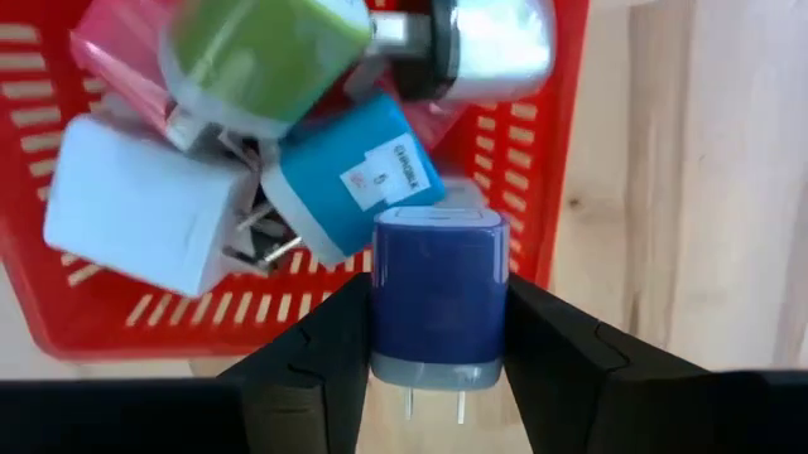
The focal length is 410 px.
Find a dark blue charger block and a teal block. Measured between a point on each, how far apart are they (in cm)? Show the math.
Dark blue charger block: pixel (437, 296), depth ~ 8.3 cm
Teal block: pixel (347, 173), depth ~ 10.8 cm
Difference in the image plane ~ 3.5 cm
Depth difference = 10.8 - 8.3 = 2.5 cm
Straight-line distance = sqrt(difference in the image plane**2 + depth difference**2) = sqrt(3.5**2 + 2.5**2) = 4.3 cm
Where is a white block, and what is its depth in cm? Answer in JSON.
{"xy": [145, 206], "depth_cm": 11.9}
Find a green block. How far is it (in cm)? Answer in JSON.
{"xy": [265, 53], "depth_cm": 8.5}
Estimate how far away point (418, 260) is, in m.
0.083
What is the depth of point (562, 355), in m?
0.069
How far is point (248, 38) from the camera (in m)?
0.083
